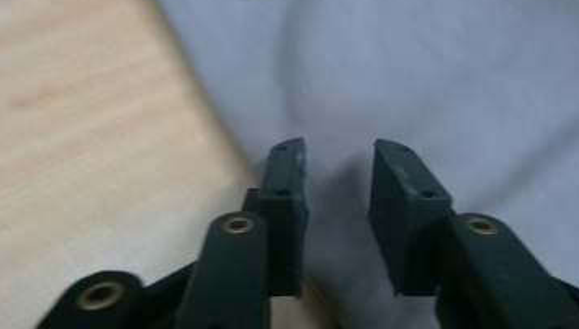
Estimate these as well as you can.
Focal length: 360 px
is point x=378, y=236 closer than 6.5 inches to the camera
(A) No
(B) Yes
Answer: (B)
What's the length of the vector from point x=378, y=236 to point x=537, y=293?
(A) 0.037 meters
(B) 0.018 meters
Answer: (A)
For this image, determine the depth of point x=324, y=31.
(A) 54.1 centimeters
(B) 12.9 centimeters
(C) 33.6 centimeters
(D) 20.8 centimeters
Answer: (B)
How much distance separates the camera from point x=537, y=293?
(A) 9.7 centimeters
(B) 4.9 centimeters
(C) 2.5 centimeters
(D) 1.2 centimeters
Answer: (B)
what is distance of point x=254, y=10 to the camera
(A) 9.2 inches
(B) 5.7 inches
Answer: (B)
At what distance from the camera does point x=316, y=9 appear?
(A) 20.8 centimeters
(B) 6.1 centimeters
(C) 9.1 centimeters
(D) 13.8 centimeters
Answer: (D)
